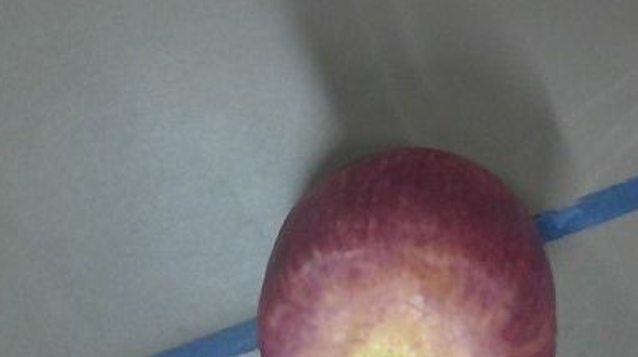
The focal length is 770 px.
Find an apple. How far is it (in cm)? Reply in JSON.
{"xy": [408, 301], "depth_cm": 15.9}
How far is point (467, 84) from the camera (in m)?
0.213
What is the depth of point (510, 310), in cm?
16.0
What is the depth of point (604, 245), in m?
0.225
